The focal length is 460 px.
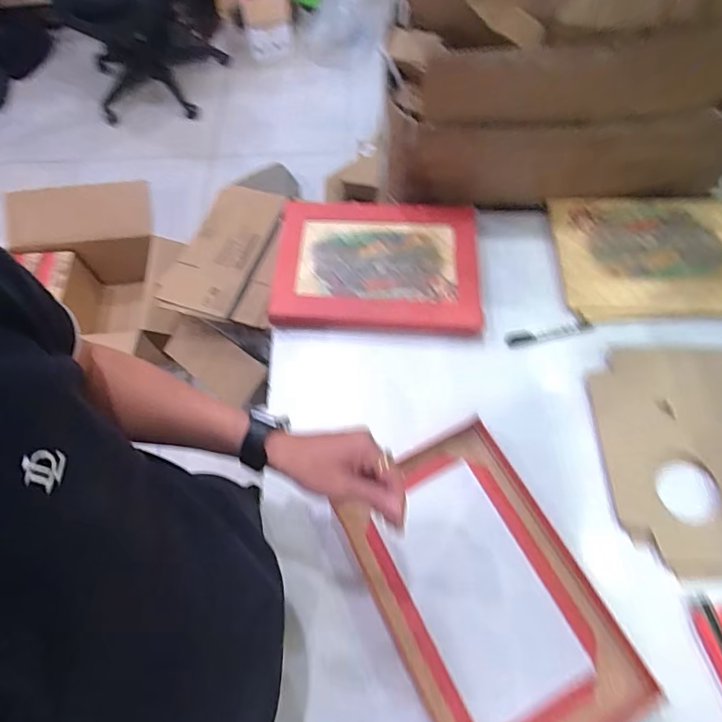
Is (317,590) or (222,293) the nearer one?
(317,590)

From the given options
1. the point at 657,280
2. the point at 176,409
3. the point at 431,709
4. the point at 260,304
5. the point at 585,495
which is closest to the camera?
the point at 176,409

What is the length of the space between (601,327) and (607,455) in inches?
7.22

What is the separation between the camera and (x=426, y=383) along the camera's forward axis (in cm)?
72.2

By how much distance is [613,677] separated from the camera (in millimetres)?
565

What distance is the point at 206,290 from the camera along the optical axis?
120.6cm

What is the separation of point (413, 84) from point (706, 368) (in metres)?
0.589

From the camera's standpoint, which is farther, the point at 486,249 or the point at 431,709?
the point at 486,249

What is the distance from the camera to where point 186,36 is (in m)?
1.778

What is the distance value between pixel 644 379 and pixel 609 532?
0.211 meters

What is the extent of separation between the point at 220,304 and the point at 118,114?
1.302m

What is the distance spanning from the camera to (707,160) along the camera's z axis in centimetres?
73.1

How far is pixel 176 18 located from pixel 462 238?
1801 millimetres

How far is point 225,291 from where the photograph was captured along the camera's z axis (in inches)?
47.23

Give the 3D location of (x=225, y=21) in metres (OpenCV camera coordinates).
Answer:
(-0.601, -1.503, 1.816)

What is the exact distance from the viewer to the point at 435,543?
24.53 inches

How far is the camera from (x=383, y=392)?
0.728 m

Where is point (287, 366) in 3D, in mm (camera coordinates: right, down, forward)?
(-117, 3, 713)

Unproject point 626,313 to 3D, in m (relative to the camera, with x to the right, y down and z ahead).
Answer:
(0.386, -0.077, 0.718)

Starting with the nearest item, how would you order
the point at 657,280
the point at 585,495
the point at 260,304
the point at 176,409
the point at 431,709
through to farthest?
the point at 176,409, the point at 431,709, the point at 585,495, the point at 657,280, the point at 260,304

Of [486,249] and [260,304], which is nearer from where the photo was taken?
[486,249]

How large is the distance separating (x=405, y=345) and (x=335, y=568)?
319 millimetres

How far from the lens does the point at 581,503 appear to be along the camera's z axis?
2.154ft
